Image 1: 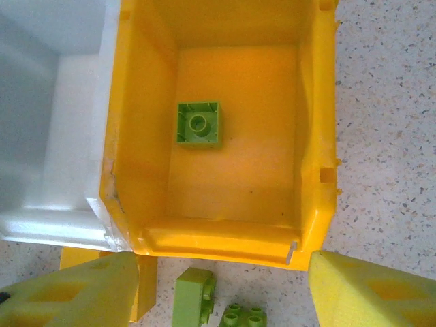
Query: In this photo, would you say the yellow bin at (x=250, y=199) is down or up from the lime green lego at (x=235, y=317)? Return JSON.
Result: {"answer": "up"}
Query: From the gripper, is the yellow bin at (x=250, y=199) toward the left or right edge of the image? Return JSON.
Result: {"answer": "right"}
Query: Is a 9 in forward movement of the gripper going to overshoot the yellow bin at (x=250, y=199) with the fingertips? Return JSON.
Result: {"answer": true}
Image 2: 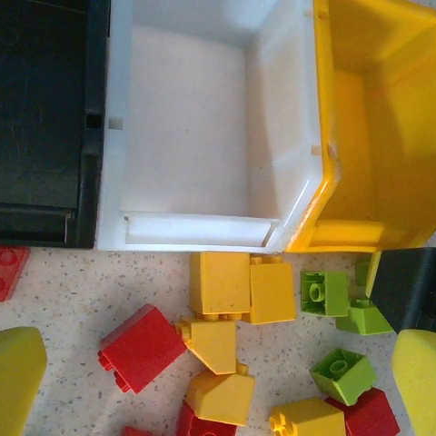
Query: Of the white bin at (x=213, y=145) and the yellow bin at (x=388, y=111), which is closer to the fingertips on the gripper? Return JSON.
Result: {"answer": "white bin"}
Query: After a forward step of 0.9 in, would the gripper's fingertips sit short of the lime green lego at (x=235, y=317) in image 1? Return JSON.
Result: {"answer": true}
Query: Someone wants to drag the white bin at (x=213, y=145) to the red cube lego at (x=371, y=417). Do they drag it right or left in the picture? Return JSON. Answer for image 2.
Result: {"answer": "right"}
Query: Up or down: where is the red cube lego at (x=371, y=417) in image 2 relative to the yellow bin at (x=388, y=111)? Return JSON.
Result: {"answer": "down"}
